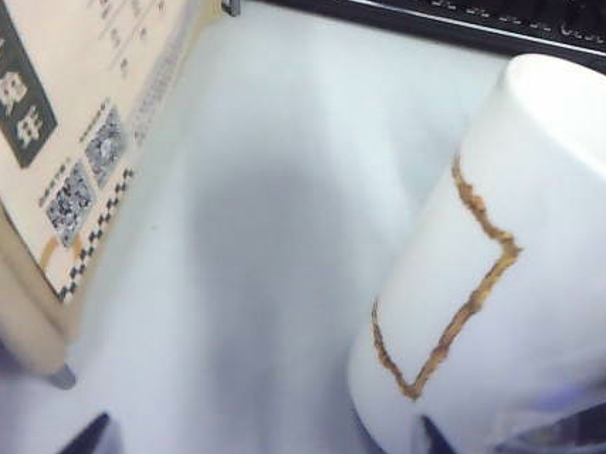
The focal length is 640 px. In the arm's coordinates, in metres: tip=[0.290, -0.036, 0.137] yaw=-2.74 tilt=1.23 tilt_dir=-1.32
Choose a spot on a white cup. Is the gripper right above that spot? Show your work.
White cup: pixel (586, 224)
Going straight down, the gripper lands: below the picture
Gap right in the picture ≈ 0.058 m
Gap up in the picture ≈ 0.042 m
Picture right, in the arm's axes = (cos(yaw), sin(yaw)) = (cos(-2.74), sin(-2.74)) = (-0.920, -0.391)
Picture up, in the arm's axes = (-sin(yaw), cos(yaw)) = (0.391, -0.920)
Move = gap right · picture right + gap up · picture up = 0.058 · (-0.920, -0.391) + 0.042 · (0.391, -0.920) = (-0.037, -0.061) m
New position = tip + move = (0.290, -0.036) + (-0.037, -0.061) = (0.253, -0.097) m
Distance to move = √((-0.037)² + (-0.061)²) = 0.071 m
Lined up (within 0.02 m)? 0.071 ≥ 0.02, so no
